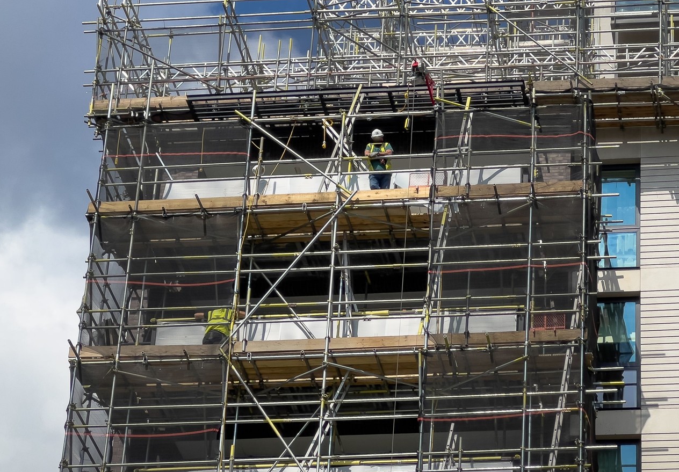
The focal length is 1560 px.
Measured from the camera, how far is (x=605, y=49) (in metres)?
38.7

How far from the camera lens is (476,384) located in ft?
105

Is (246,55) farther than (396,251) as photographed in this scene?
Yes

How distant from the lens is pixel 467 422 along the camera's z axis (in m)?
31.6

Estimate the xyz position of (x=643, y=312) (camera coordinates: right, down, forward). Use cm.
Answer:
(659, 165, 3398)

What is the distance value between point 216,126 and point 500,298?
27.1 feet

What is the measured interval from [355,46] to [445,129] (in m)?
8.78

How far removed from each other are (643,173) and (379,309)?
6.87m

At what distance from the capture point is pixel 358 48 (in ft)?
143

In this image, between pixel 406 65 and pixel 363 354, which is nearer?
pixel 363 354

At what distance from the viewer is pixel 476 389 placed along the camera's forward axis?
31918 millimetres

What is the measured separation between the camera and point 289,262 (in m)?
35.8

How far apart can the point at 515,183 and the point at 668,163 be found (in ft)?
13.1

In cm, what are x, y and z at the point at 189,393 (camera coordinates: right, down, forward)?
(-319, 334, 3320)

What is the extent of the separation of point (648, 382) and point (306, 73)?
12.2m

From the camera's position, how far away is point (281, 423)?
112 feet

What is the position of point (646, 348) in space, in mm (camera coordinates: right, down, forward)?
(6579, 2404, 33565)

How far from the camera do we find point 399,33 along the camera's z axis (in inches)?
1557

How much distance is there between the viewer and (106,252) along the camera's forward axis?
35.3 meters

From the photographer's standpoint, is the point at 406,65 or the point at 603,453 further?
the point at 406,65

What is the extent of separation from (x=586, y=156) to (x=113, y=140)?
444 inches
